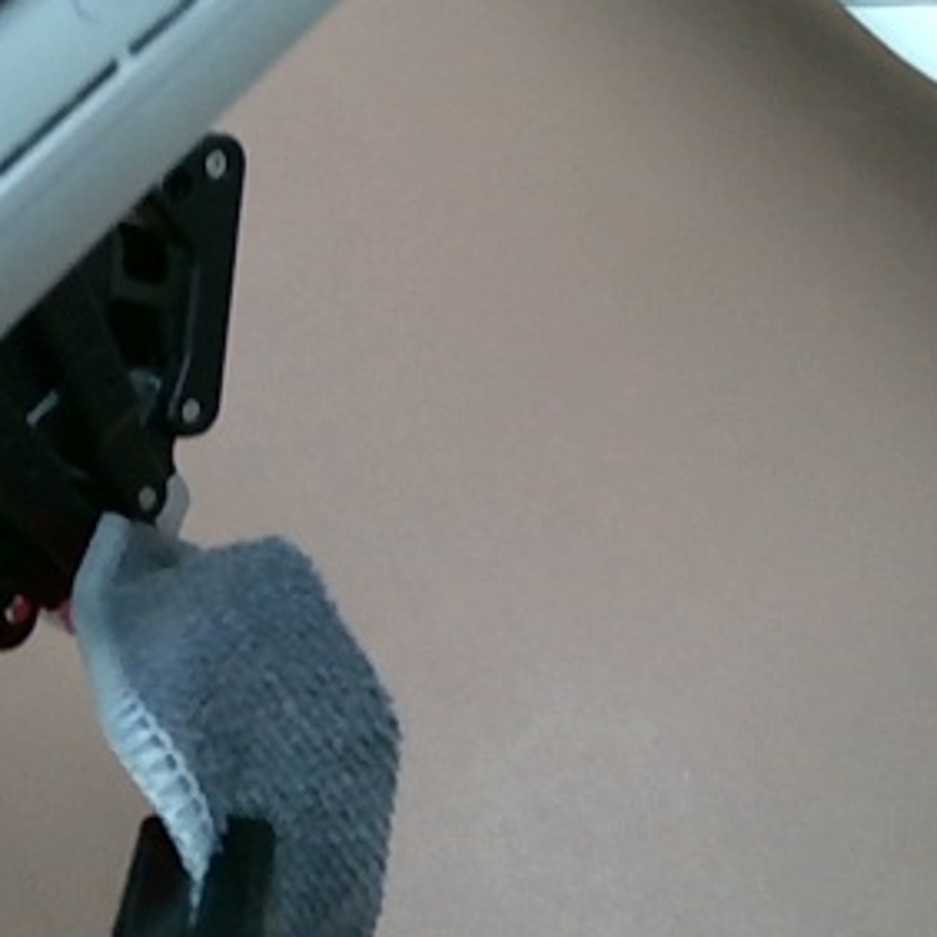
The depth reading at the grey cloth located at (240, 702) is 0.160m.
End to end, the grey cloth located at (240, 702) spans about 0.062m.
